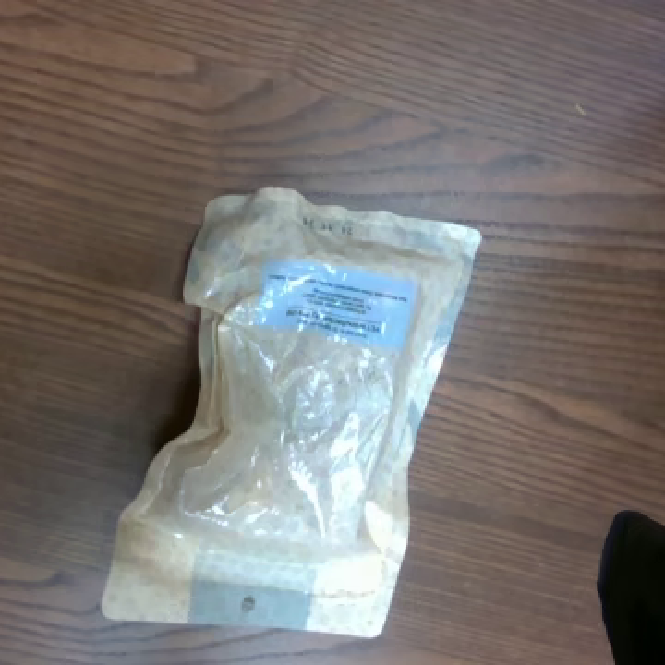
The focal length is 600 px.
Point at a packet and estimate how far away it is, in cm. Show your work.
Pixel: (263, 527)
Edges: (240, 624), (341, 208)
Size in the image = sqrt((341 - 240)^2 + (624 - 208)^2) = 428 px
Real size: about 22.4 cm
Distance from the camera = focal length * real size / size in the image = 600 * 22.4 / 428 = 31.4 cm
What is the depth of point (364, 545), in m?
0.32
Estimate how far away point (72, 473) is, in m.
0.33
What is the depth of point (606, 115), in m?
0.31
